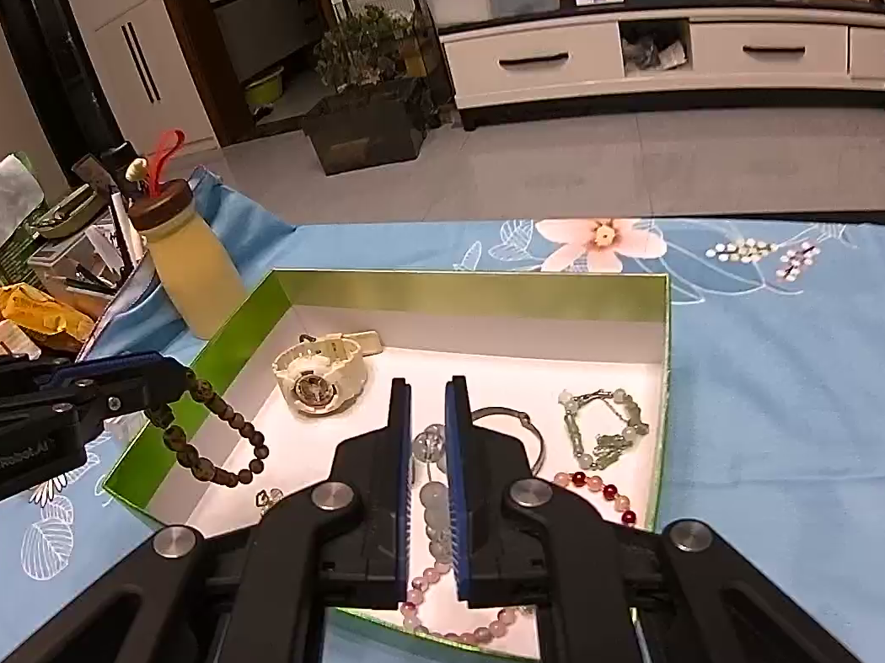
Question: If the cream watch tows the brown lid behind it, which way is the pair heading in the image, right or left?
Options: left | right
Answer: right

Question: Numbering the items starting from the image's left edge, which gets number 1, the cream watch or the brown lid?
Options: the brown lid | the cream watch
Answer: the brown lid

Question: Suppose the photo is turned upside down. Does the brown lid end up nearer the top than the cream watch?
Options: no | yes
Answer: no

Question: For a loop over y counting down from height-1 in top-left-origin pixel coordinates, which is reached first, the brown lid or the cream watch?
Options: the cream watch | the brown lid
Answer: the cream watch

